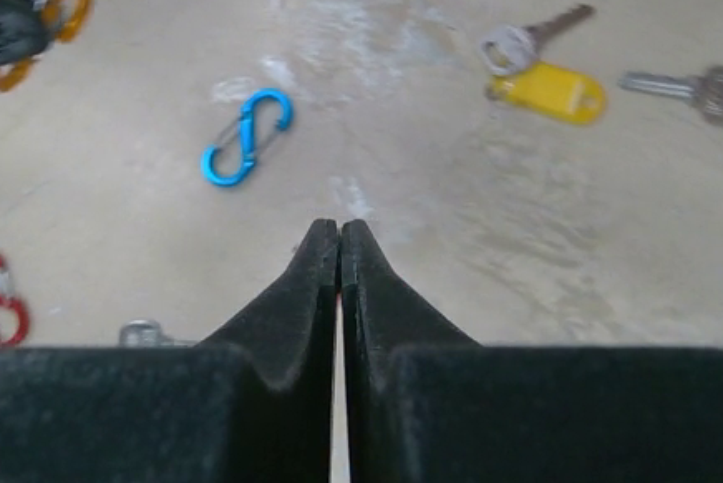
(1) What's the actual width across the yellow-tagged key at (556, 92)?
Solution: 0.021 m
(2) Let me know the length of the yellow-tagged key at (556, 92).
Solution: 0.044 m
